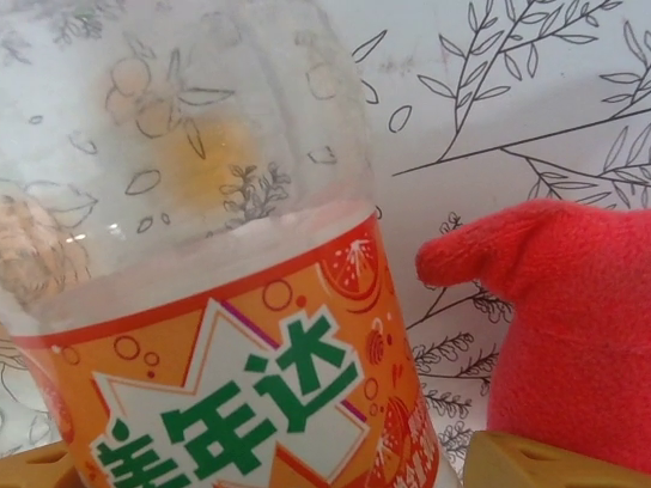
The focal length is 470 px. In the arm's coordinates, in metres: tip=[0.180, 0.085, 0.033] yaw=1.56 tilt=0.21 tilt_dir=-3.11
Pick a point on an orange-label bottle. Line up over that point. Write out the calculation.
Orange-label bottle: pixel (217, 299)
Spot straight below the gripper: (292, 457)
Error right in the picture ≈ -0.010 m
Error up in the picture ≈ 0.039 m
Picture right, in the arm's axes = (cos(yaw), sin(yaw)) = (cos(1.56), sin(1.56)) = (0.011, 1.000)
Picture up, in the arm's axes = (-sin(yaw), cos(yaw)) = (-1.000, 0.011)
Move = error right × picture right + error up × picture up = -0.010 × (0.011, 1.000) + 0.039 × (-1.000, 0.011) = (-0.039, -0.010) m
Goal = tip + move = (0.180, 0.085) + (-0.039, -0.010) = (0.141, 0.075) m
Distance to move = √((-0.039)² + (-0.010)²) = 0.040 m
Lined up before the move (within 0.02 m)? 0.040 ≥ 0.02, so no
